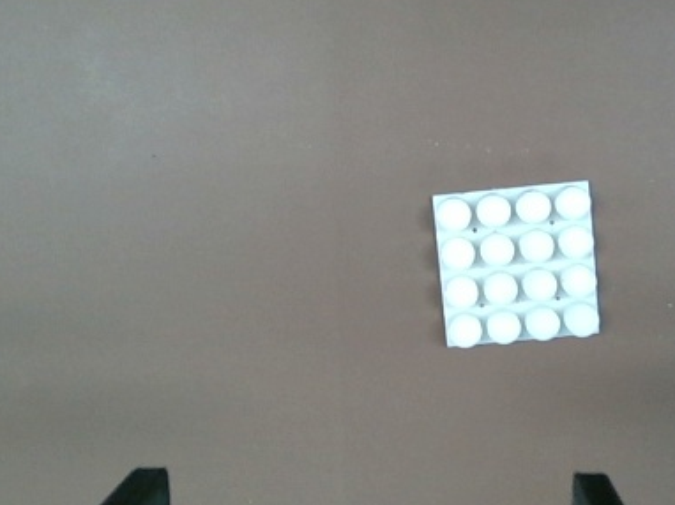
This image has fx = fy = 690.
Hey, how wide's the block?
127mm
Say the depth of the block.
560mm
